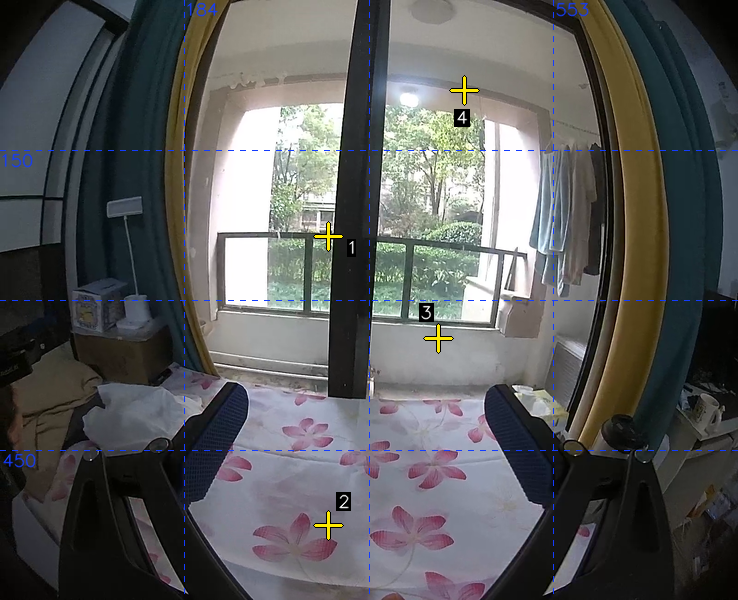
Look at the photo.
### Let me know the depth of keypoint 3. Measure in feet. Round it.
Approximately 7 ft.

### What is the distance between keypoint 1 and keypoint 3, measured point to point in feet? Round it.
Approximately 4 ft.

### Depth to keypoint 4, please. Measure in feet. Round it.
Approximately 5 ft.

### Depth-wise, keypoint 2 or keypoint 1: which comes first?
Keypoint 2.

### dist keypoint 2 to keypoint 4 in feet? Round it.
Approximately 8 ft.

